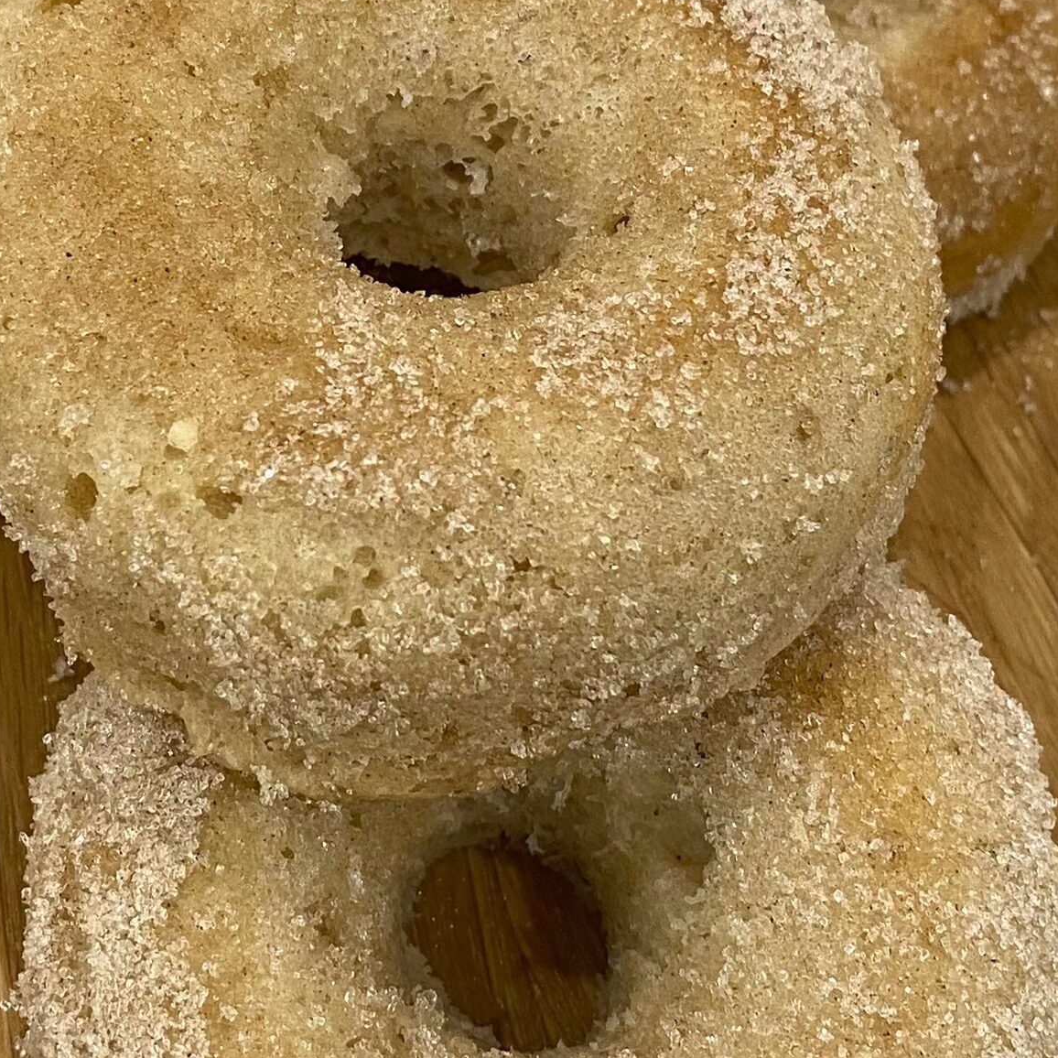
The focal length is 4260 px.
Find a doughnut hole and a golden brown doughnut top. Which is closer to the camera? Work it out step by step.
Doughnut hole: pixel (451, 201), depth ≈ 33.8 cm
Golden brown doughnut top: pixel (477, 404), depth ≈ 30.4 cm
Depths: 30.4 < 33.8
Closer: golden brown doughnut top
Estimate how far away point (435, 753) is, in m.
0.313
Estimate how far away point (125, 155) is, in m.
0.316
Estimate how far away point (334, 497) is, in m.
0.301
